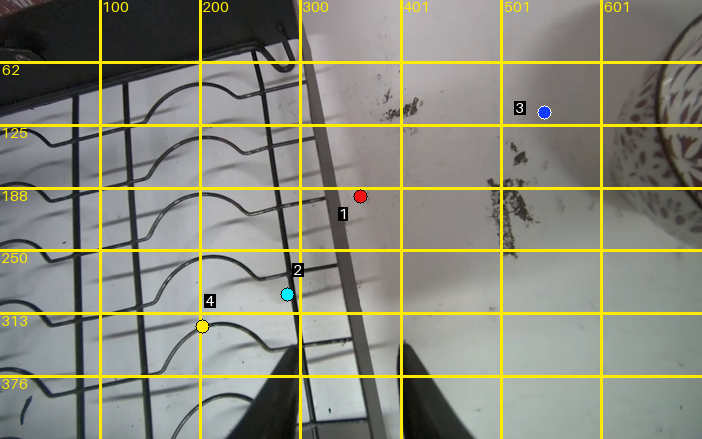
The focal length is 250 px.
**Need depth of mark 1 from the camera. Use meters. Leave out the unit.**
0.163

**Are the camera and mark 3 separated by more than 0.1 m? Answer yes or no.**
yes

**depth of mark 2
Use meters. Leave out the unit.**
0.155

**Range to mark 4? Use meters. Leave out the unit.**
0.151

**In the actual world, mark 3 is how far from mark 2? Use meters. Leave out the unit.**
0.199

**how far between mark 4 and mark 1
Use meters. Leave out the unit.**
0.125

